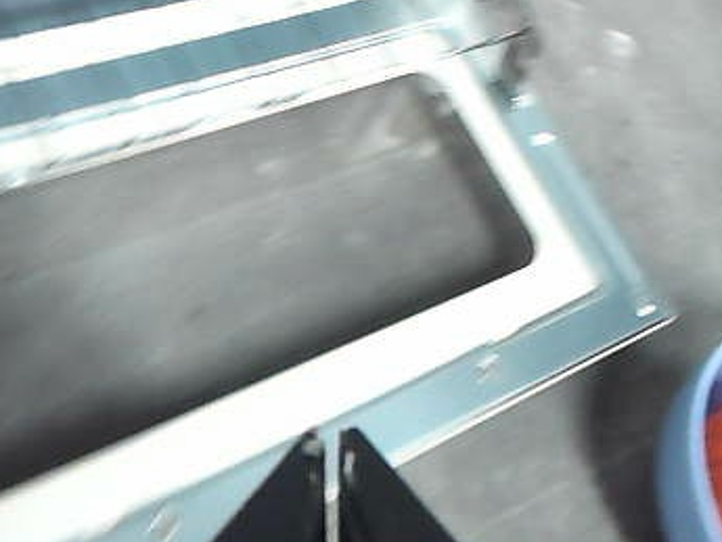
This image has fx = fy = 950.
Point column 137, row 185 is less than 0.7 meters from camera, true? Yes.
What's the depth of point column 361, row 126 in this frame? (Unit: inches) Roughly 15.7 inches.
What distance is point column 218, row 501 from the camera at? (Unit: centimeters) Roughly 27.9 centimeters.
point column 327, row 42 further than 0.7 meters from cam No.
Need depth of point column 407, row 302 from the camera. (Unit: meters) Roughly 0.371 meters.
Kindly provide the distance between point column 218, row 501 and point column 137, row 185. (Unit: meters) Roughly 0.129 meters.
